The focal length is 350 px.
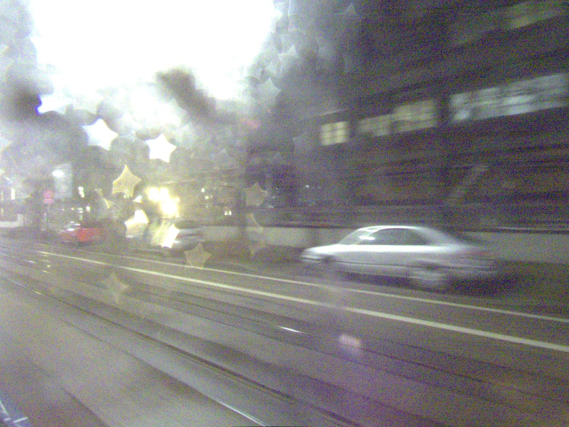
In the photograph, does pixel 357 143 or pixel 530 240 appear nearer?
pixel 530 240

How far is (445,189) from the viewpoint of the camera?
20.6m

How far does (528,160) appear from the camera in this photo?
55.1 ft

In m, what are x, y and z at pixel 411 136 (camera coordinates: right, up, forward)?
(7.26, 4.29, 20.62)

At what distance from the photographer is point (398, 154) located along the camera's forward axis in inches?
878

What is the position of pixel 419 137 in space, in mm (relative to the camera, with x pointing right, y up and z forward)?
(7797, 4298, 20815)

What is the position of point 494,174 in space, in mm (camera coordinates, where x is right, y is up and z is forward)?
(11094, 1983, 19164)

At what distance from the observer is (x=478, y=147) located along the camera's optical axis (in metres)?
19.5

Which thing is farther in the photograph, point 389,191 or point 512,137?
point 389,191

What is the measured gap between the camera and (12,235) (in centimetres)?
2880

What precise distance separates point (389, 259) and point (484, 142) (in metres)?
14.7

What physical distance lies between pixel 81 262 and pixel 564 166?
2145 cm

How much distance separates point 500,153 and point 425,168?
12.2 feet

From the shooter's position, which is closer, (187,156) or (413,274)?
(413,274)

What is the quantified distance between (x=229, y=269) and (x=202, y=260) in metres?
1.86

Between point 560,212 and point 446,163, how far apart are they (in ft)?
18.9

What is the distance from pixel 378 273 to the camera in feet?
27.4

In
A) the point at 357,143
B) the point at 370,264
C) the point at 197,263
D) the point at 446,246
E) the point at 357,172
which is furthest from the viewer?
the point at 357,172

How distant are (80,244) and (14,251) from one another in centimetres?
385

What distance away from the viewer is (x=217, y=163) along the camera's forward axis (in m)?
29.1

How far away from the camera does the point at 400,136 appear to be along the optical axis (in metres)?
20.7

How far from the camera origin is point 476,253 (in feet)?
23.6

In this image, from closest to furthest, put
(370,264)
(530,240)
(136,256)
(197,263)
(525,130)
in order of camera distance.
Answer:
(370,264)
(530,240)
(197,263)
(136,256)
(525,130)
